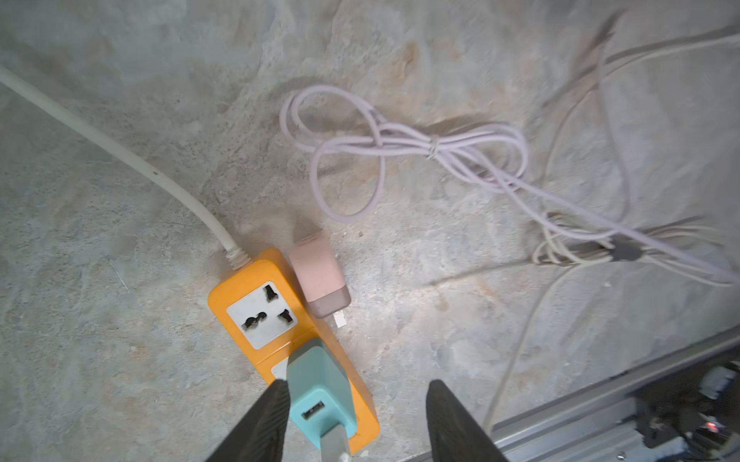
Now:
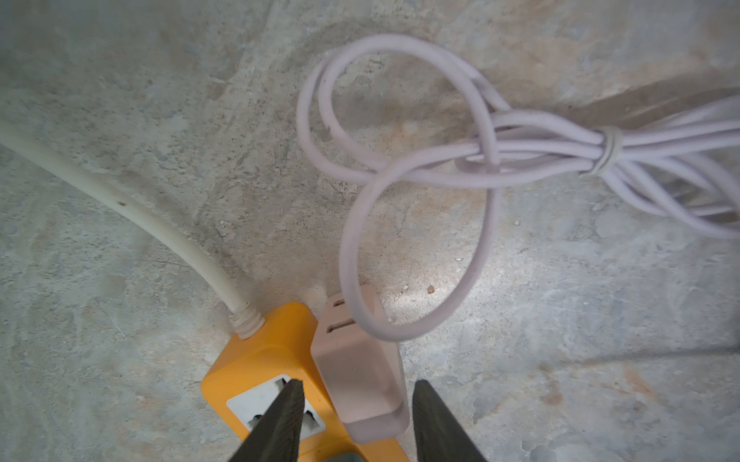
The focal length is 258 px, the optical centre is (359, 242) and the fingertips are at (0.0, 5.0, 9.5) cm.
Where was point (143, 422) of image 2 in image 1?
[131, 374]
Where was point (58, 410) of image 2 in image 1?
[43, 374]
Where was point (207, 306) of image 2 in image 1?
[203, 256]
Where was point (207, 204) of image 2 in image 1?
[211, 179]
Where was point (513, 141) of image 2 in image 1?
[389, 137]
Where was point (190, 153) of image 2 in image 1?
[201, 145]
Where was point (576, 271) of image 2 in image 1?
[440, 217]
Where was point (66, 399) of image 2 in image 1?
[55, 360]
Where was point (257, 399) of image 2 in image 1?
[250, 304]
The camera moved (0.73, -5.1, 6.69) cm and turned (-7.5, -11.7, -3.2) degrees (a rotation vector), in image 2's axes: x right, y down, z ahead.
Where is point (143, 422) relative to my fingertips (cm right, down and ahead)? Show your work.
Match in image 1: (131, 374)
Lens distortion: small
With the camera's turn undone = (131, 374) rotated by (7.5, 11.7, 3.2) degrees = (215, 310)
Shift in y = 310 − 422 = -112 px
Pixels from centre = 310 − 242 = 68 px
Depth = (focal length × move down − pixels from centre × move ahead) ÷ shift = (258 × (-5.1) − 68 × 6.69) ÷ (-112) = (-1315.8 − 454.92) ÷ (-112) = -1770.72 ÷ (-112) = 15.8 cm
Right of the camera ≈ -13.3 cm
Down from the camera ≈ 10.3 cm
From the fingertips = (right, down, depth) − fingertips = (-13.3, 10.3, 15.8) − (0.0, 5.0, 9.5) = (-13.3, 5.3, 6.3) cm
If I closed now, would that point be between the fingertips? no
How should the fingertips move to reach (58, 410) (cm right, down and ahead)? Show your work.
Match in image 1: (43, 374)
Lens distortion: small
With the camera's turn undone = (43, 374) rotated by (7.5, 11.7, 3.2) degrees = (155, 302)
Shift in y = 302 − 410 = -108 px
Pixels from centre = 302 − 242 = 60 px
Depth = (focal length × move down − pixels from centre × move ahead) ÷ shift = (258 × (-5.1) − 60 × 6.69) ÷ (-108) = (-1315.8 − 401.4) ÷ (-108) = -1717.2 ÷ (-108) = 15.9 cm
Right of the camera ≈ -18.7 cm
Down from the camera ≈ 9.7 cm
From the fingertips = (right, down, depth) − fingertips = (-18.7, 9.7, 15.9) − (0.0, 5.0, 9.5) = (-18.7, 4.7, 6.4) cm
If I closed now, would that point be between the fingertips? no
